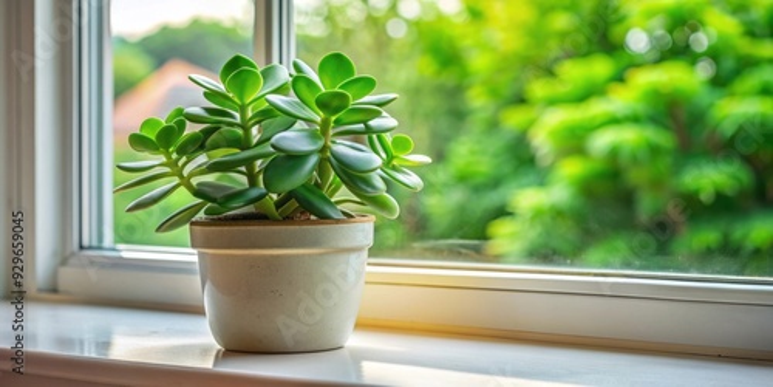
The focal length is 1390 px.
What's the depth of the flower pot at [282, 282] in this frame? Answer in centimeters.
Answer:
Approx. 98 cm.
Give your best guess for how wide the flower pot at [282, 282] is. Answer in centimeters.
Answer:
Approx. 11 cm.
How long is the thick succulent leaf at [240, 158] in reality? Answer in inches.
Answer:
Approx. 2 in.
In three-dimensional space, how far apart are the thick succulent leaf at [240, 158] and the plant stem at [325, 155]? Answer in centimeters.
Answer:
Approx. 6 cm.
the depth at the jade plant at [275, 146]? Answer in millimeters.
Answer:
Approx. 928 mm.
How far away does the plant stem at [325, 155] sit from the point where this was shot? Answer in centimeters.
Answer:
Approx. 98 cm.
